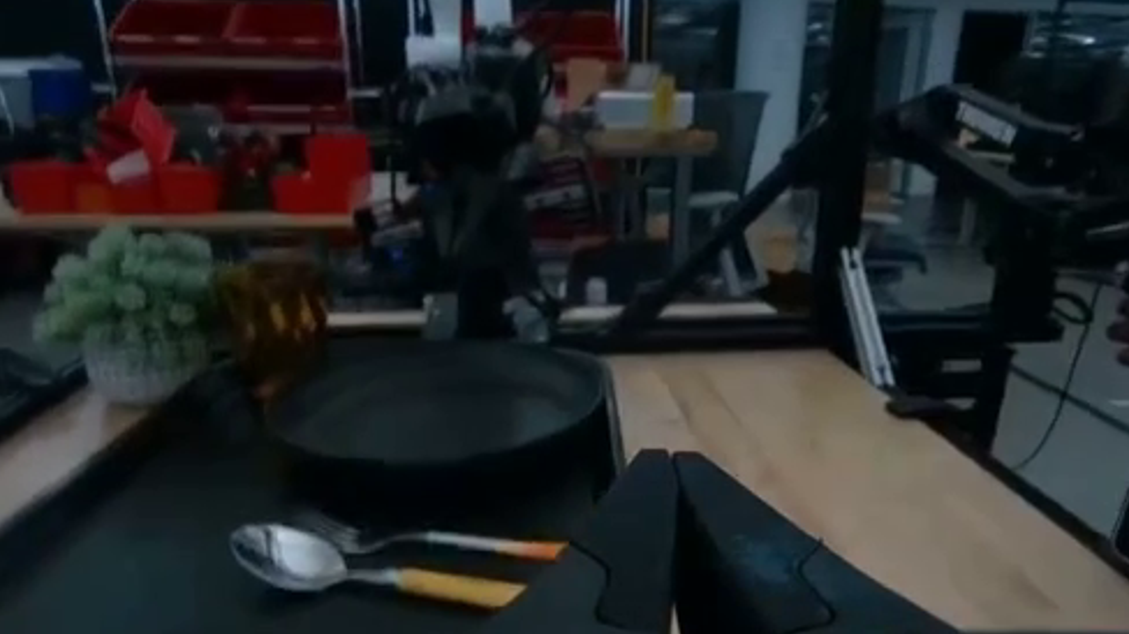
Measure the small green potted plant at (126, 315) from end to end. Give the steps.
True size ≈ 14.4 cm
Edge pixels: (119, 401), (133, 232)
Apparent size = √((133 - 119)² + (401 - 232)²) = 170 px
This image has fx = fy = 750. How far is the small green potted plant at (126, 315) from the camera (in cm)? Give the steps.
Depth = focal length × true size / apparent size = 750 × 14.4 / 170 = 63.5 cm
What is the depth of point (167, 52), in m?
4.022
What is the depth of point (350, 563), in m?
0.434
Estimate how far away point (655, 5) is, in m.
4.646
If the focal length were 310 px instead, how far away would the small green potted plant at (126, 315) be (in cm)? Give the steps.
Depth = focal length × true size / apparent size = 310 × 14.4 / 170 = 26.3 cm
